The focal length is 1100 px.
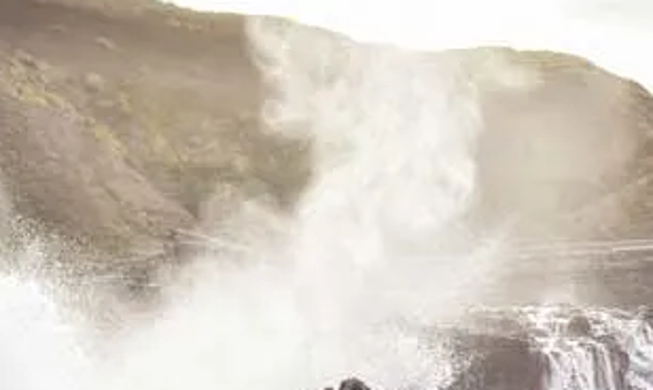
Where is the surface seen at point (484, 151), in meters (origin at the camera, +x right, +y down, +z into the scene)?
(9.73, -2.68, 66.98)

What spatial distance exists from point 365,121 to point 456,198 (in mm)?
7546

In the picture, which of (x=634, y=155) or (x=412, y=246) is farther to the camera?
(x=634, y=155)

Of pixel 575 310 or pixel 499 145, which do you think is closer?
pixel 575 310

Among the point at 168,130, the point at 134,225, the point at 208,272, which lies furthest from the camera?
the point at 168,130

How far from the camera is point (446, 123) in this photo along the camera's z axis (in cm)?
6664

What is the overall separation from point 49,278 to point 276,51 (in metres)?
35.0

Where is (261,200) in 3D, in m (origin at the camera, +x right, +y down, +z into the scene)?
(-3.21, 0.28, 56.98)

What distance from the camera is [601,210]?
6174 centimetres

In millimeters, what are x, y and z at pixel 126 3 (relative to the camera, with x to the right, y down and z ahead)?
(-12056, -11715, 69525)

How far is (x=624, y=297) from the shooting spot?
39.3 metres

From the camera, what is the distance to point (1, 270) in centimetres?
4170

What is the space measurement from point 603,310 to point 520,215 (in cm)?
3145

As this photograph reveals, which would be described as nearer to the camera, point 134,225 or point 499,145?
point 134,225

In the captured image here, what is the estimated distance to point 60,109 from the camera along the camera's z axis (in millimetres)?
54312

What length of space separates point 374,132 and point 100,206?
64.9 feet

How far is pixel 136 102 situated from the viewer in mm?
61588

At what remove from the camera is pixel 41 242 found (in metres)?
44.1

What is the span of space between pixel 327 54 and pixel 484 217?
682 inches

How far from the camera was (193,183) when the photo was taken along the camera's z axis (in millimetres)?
57613

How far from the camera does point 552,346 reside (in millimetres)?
27436

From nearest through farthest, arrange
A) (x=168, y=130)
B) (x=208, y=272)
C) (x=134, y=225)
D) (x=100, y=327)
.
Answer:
(x=100, y=327), (x=208, y=272), (x=134, y=225), (x=168, y=130)

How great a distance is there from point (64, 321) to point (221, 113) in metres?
35.4
